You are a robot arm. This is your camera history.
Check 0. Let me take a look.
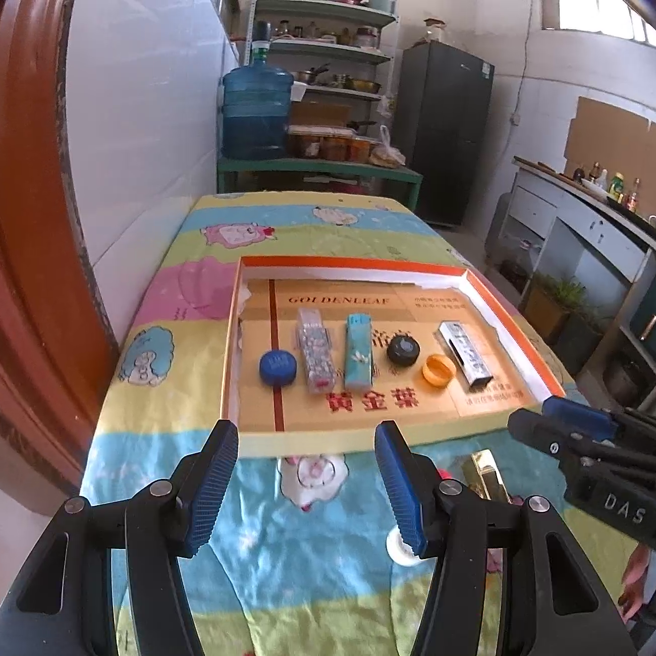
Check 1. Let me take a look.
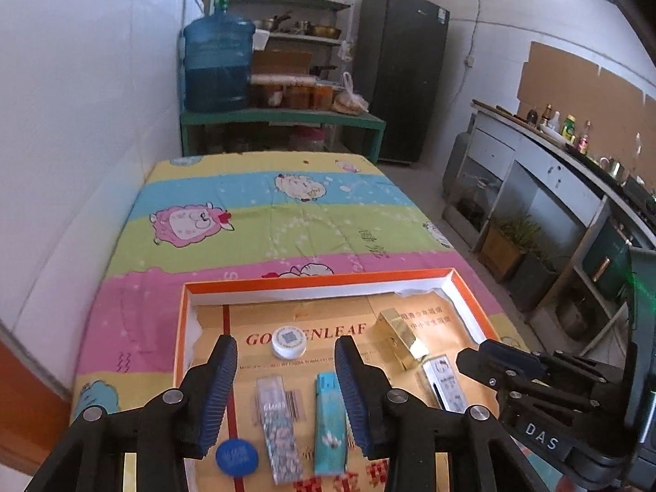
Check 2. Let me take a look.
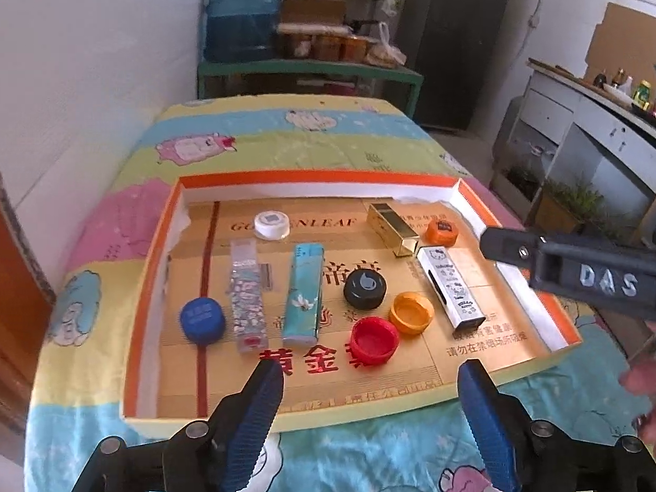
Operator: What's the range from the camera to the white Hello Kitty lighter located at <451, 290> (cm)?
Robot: 24.3 cm
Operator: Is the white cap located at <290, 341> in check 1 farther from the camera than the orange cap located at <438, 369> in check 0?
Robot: no
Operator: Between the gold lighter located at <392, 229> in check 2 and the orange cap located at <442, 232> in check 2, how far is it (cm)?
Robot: 5.3 cm
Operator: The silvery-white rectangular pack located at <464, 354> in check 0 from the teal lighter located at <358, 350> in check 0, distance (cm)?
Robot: 10.8 cm
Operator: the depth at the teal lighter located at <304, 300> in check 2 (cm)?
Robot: 20.7 cm
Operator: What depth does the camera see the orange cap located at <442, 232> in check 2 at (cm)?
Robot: 29.3 cm
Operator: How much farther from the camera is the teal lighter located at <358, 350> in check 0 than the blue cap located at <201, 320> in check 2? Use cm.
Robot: 8.4 cm
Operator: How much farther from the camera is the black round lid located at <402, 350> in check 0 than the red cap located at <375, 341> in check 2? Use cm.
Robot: 6.0 cm
